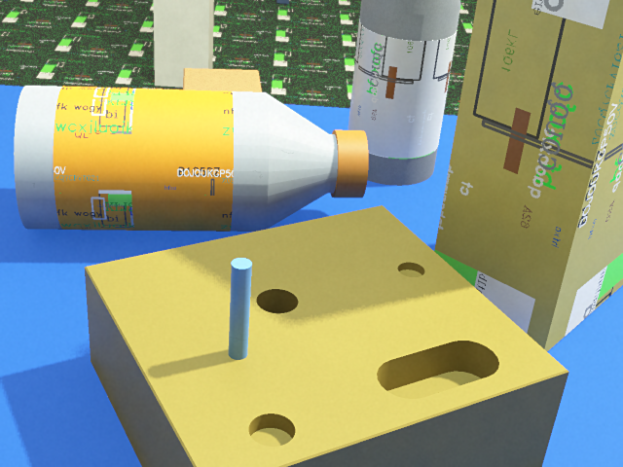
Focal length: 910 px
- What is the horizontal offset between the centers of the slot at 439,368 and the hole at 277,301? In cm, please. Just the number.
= 5.7
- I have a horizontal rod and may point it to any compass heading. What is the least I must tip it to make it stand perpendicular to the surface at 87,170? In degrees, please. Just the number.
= 17
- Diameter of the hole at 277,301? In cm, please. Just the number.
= 1.4
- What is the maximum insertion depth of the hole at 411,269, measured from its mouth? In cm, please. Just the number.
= 0.3
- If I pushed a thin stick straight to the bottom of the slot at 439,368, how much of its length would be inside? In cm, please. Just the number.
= 1.2
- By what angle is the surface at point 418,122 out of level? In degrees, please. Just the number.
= 90
